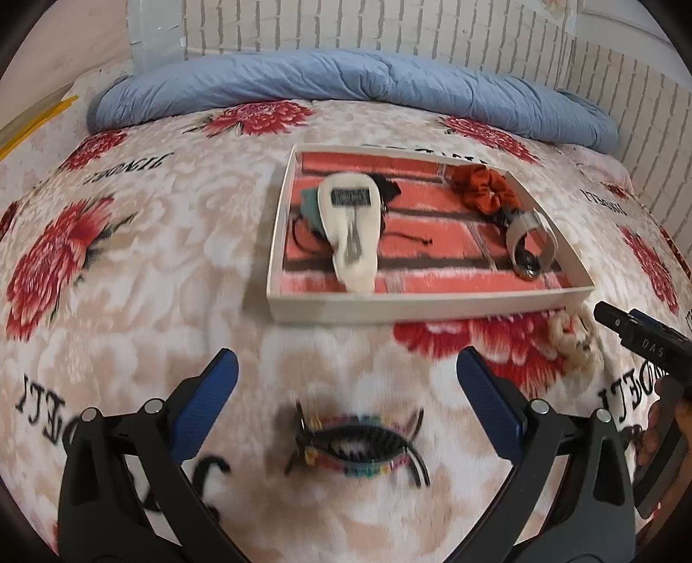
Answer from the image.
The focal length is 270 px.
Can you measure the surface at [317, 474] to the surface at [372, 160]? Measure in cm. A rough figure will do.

35

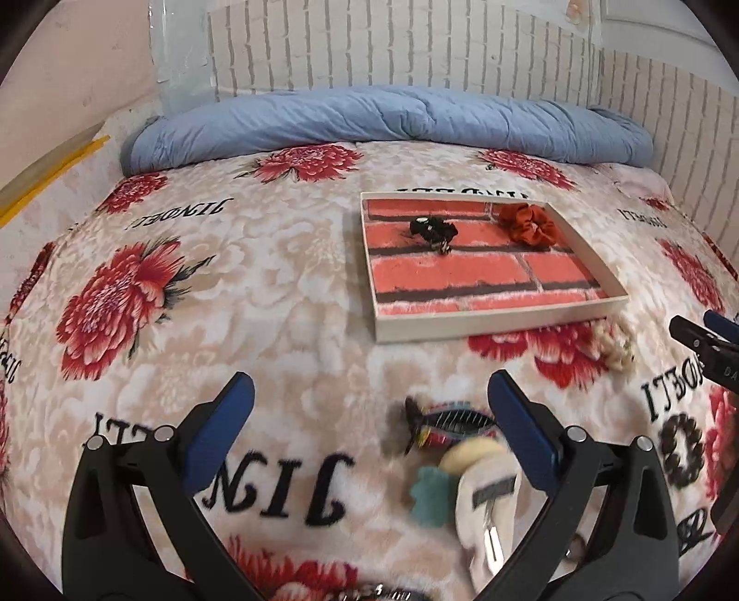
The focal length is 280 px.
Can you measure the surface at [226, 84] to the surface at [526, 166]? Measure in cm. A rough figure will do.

117

